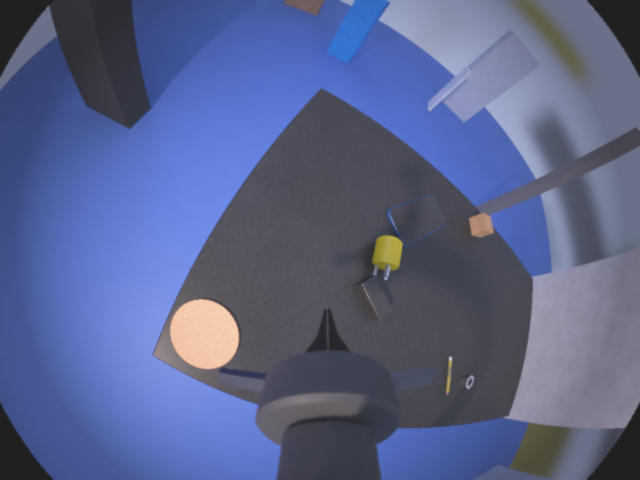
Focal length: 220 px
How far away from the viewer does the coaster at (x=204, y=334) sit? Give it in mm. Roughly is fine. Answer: 238 millimeters
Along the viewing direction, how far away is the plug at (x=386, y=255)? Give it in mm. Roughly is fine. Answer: 322 millimeters
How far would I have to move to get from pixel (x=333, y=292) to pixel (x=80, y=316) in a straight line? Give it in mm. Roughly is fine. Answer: 1101 millimeters
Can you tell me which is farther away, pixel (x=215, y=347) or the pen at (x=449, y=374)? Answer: The pen at (x=449, y=374)
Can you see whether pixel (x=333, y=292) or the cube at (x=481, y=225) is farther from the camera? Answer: The cube at (x=481, y=225)
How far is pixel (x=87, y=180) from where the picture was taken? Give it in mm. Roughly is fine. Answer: 641 millimeters
